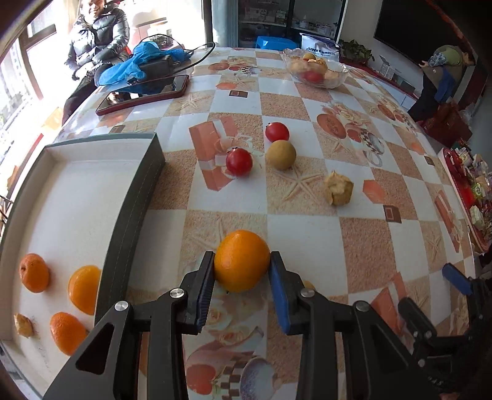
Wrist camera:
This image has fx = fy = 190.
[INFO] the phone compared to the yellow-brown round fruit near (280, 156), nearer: yellow-brown round fruit
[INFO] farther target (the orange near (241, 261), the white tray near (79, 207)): white tray
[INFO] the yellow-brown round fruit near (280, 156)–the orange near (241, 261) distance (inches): 4
